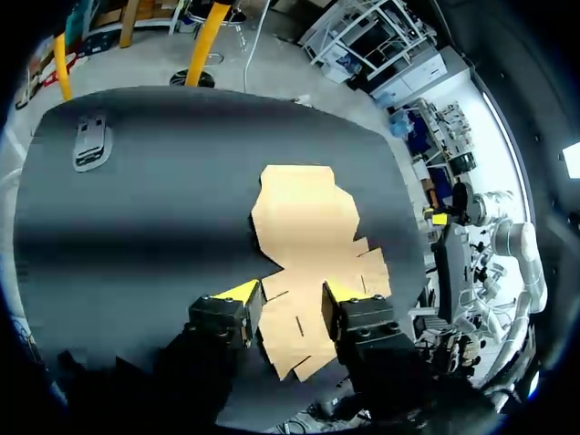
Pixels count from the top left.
How much farther the spot at pixel <189, 90> is than the spot at pixel <147, 142> from the camera: 59 mm.
The estimated distance from the spot at pixel <249, 135> to the spot at pixel <189, 90> is 166 mm.
Looking through the camera, the spot at pixel <249, 135> is about 337 mm away.
The spot at pixel <276, 332> has a depth from the camera of 266 mm.
